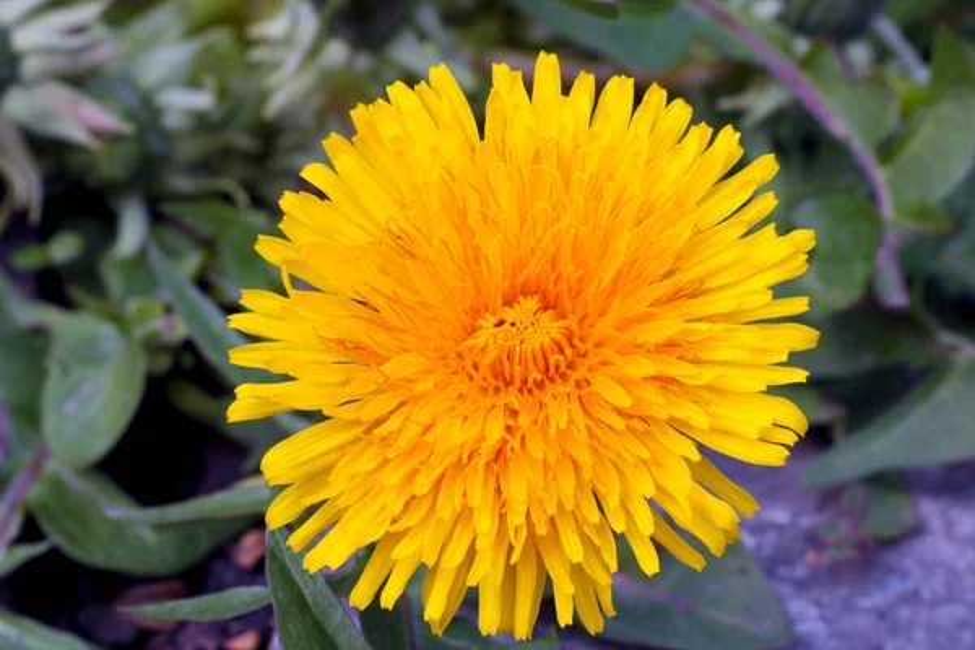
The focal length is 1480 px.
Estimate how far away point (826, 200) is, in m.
0.137
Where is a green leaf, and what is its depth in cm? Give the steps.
Position in the image: (116, 538)
Endpoints: (28, 501), (208, 553)
Size in the image = √((208 - 28)² + (553 - 501)²) = 187 px
Physical size ≈ 1.6 cm
Depth = focal length · physical size / size in the image = 1480 · 1.6 / 187 = 12.7 cm
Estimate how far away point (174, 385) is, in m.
0.146
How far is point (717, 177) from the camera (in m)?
0.103
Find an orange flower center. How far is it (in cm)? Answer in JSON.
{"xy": [520, 348], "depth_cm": 10.1}
